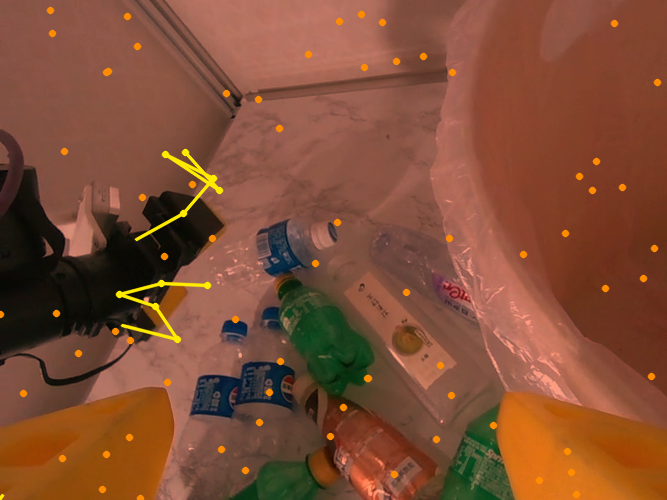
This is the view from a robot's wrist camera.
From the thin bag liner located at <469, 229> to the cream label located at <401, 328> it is 10.3 in.
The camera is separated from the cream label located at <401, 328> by 14.2 in.
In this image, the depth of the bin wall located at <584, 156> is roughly 9.0 in.
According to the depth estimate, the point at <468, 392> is 12.4 in from the camera.
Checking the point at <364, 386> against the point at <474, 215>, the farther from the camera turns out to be the point at <364, 386>.
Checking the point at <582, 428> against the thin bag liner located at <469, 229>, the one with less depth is the point at <582, 428>.
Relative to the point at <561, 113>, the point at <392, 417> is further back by 7.8 in.
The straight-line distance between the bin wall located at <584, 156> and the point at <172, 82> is 27.8 in.
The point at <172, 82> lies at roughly 28.7 in from the camera.
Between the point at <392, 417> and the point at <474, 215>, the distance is 12.7 in.
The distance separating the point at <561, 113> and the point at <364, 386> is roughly 12.1 in.
